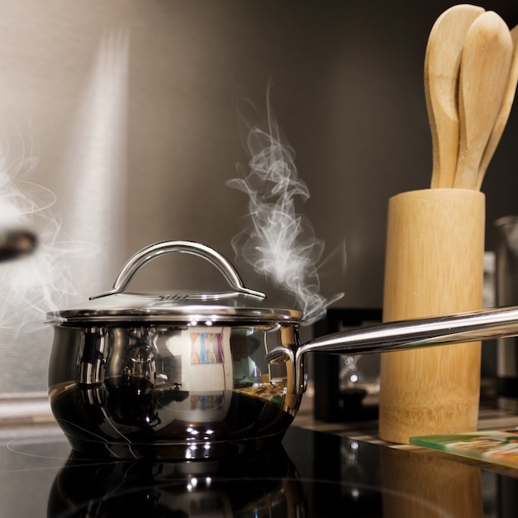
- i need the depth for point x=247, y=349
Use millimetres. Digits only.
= 555
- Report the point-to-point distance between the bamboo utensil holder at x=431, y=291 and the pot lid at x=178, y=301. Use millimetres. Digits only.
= 198
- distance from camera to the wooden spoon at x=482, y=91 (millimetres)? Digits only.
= 664
